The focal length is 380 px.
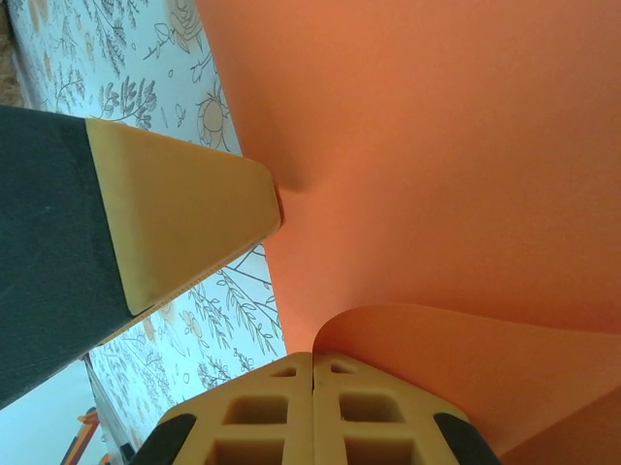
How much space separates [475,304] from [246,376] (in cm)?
4.7

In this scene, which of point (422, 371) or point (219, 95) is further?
point (219, 95)

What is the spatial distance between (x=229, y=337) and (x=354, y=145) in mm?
104

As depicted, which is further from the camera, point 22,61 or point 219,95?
point 22,61

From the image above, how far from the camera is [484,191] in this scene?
0.06 metres

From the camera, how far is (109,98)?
19.9 cm

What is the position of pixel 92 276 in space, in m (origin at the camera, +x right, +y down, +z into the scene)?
(-0.038, 0.008, 0.065)

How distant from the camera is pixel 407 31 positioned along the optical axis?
0.07 metres

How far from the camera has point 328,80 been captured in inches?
3.15

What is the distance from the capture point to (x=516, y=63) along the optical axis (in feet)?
0.18

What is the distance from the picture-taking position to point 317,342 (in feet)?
0.32

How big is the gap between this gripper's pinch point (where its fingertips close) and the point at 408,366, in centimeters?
2.6

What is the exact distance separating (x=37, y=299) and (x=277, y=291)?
0.06 m

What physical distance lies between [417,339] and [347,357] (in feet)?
0.06

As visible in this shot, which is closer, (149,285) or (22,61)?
(149,285)

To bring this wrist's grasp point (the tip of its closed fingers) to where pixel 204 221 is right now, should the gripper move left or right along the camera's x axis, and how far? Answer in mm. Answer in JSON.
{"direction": "left", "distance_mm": 22}

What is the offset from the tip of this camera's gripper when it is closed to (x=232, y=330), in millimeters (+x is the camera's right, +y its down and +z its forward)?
(-32, 5, 56)

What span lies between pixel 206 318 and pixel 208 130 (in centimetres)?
8.3

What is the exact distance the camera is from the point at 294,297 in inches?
4.32

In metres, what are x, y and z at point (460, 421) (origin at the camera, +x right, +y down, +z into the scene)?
(0.024, 0.031, 0.062)

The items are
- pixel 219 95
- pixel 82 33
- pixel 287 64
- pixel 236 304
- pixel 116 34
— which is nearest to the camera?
pixel 287 64

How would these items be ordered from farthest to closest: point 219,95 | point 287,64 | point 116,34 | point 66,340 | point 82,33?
point 82,33 > point 116,34 > point 219,95 > point 287,64 > point 66,340

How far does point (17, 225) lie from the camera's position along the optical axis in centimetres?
6.3

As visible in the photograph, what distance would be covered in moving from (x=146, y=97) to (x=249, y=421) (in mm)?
141

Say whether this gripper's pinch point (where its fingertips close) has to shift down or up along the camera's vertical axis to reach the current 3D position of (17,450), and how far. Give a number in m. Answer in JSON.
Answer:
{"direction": "down", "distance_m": 0.284}

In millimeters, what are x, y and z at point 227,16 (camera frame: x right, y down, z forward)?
(-22, -58, 102)

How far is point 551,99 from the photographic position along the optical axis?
5.2 cm
